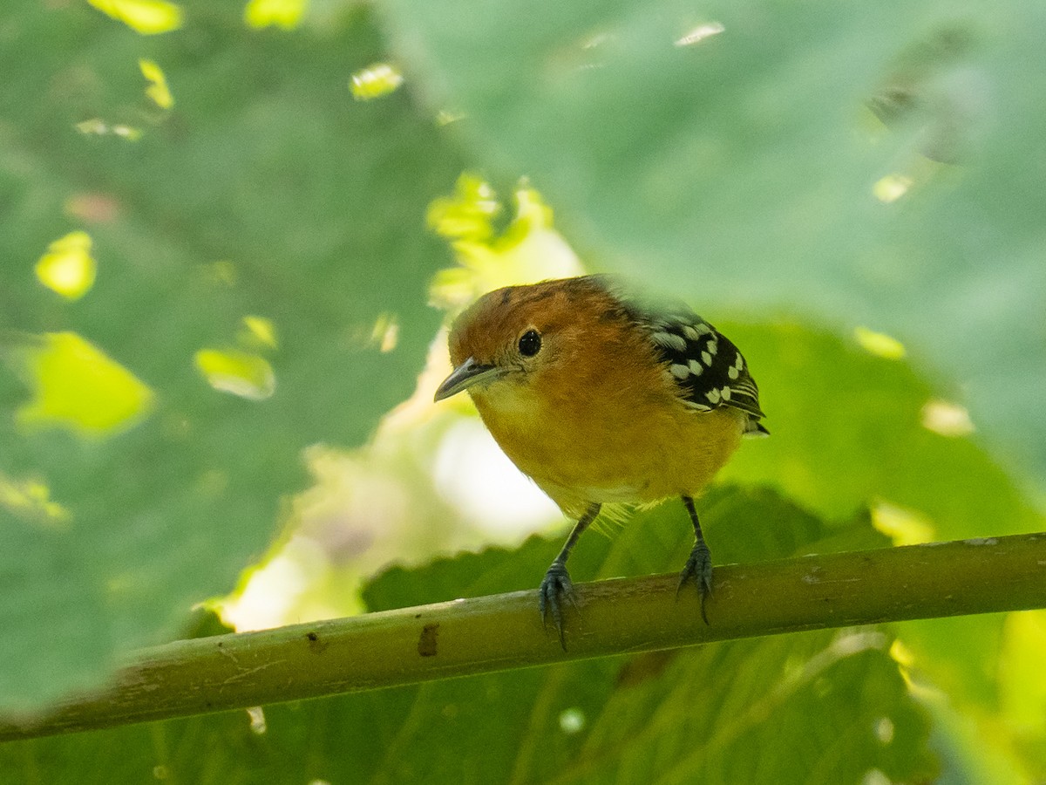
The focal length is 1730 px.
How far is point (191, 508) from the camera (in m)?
0.13
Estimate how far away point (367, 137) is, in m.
0.15
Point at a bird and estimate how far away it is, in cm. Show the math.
Pixel: (605, 404)
Edges: (476, 300), (708, 482)
Size in pixels = √((708 − 476)² + (482 − 300)²) = 295 px
Real size ≈ 4.5 cm
Distance from the camera = focal length × real size / size in pixels = 1730 × 4.5 / 295 = 26.4 cm
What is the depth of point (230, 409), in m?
0.14
